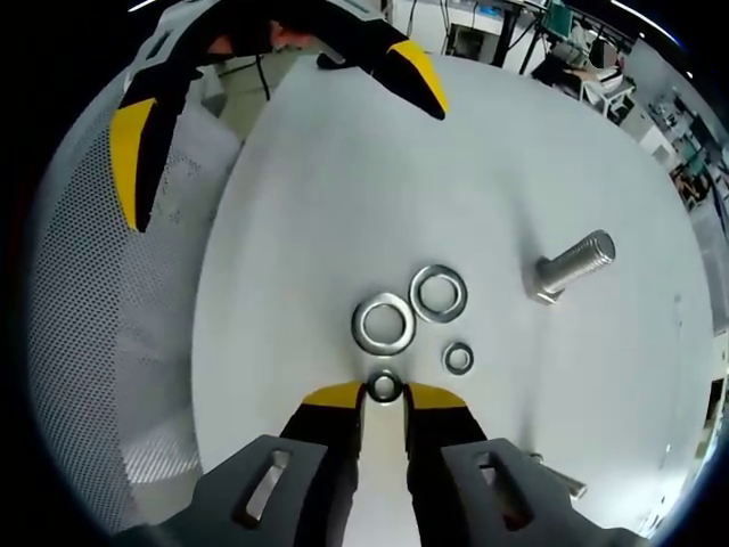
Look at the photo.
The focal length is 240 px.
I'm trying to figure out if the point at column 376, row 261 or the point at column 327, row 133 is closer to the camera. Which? the point at column 376, row 261
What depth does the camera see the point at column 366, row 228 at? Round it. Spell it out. fifteen centimetres
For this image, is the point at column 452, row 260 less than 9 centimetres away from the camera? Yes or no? no
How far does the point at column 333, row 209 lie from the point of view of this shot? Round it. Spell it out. sixteen centimetres
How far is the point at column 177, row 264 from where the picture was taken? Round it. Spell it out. fourteen centimetres
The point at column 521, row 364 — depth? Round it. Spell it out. twelve centimetres
